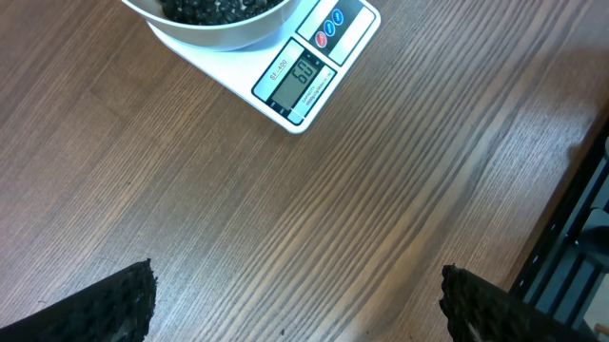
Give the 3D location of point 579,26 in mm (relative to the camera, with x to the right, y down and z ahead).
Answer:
(299, -160, 334)

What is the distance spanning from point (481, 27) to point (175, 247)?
384 millimetres

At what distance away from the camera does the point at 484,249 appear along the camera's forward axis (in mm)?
306

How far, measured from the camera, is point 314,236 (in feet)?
0.967

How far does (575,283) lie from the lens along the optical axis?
0.970 ft

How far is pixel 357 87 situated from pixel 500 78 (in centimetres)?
15.4

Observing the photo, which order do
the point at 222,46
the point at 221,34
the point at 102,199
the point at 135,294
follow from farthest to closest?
the point at 102,199, the point at 222,46, the point at 221,34, the point at 135,294

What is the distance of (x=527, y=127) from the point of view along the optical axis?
12.59 inches

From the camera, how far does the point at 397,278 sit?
11.69 inches

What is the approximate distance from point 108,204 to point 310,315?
8.47 inches

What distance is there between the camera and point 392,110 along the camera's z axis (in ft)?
1.020

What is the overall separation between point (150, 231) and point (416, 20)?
1.110 ft

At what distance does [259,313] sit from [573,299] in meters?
0.301

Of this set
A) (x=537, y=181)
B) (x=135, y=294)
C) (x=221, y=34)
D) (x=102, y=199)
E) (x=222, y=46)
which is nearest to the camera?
(x=135, y=294)

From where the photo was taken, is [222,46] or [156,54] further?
[156,54]

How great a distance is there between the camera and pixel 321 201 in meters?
0.298

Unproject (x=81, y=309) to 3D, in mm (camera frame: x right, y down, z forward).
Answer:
(-48, 30, 66)

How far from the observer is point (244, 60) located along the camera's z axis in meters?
0.282

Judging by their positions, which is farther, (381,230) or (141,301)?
(381,230)

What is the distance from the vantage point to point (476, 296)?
8.1cm

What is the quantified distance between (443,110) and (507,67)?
87mm

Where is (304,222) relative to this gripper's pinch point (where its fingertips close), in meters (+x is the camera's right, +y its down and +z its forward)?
(0.000, 0.015, 0.200)

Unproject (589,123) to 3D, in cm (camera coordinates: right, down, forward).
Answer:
(30.2, -5.2, 32.5)

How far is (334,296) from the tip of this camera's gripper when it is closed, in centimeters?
21.5

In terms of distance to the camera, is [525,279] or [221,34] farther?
[525,279]

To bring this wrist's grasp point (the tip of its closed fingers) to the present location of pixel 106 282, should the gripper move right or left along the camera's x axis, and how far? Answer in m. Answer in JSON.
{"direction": "left", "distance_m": 0.049}

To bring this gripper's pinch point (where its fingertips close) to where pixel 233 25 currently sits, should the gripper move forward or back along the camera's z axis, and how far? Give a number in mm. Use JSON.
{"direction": "forward", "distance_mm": 105}
